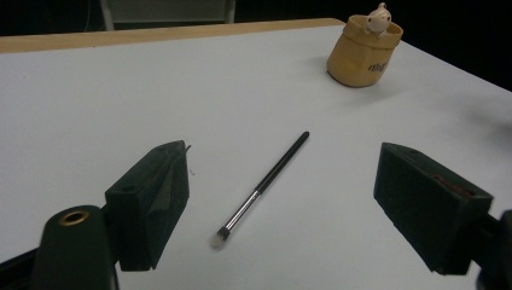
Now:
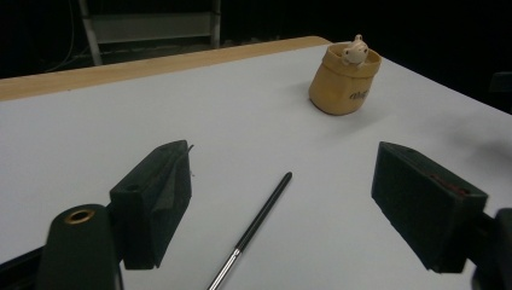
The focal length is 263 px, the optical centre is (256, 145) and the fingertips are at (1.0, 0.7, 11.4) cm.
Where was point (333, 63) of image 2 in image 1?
[354, 32]
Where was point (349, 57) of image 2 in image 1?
[371, 25]
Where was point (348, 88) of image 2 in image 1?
[367, 59]
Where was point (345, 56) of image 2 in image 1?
[368, 24]
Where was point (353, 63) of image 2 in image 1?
[374, 32]
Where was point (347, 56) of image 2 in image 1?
[369, 24]
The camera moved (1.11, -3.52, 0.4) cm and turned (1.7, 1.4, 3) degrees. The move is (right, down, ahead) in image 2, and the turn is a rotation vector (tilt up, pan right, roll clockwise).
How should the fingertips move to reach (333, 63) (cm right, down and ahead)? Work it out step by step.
Same point in image 1: (354, 32)
Lens distortion: small
Corrected for the turn = (354, 32) rotated by (-1.7, -1.4, -3) degrees = (340, 37)
Parallax in y = 37 - 63 = -26 px
Pixels from centre = 37 - 145 = -108 px
Depth = (focal length · move down - pixels from centre · move ahead) / parallax = (263 · (-3.52) - (-108) · 0.4) / (-26) = (-925.76 - (-43.2)) / (-26) = -882.56 / (-26) = 33.9 cm
Right of the camera = (x - centre x) · depth / focal length = (333 - 256) · 33.9 / 263 = 9.9 cm
Down from the camera = (y - centre y) · depth / focal length = (63 - 145) · 33.9 / 263 = -10.6 cm
Offset = (right, down, depth) - fingertips = (9.9, -10.6, 33.9) - (1.0, 0.7, 11.4) = (8.9, -11.3, 22.5) cm
Is that point where the fingertips would close? no
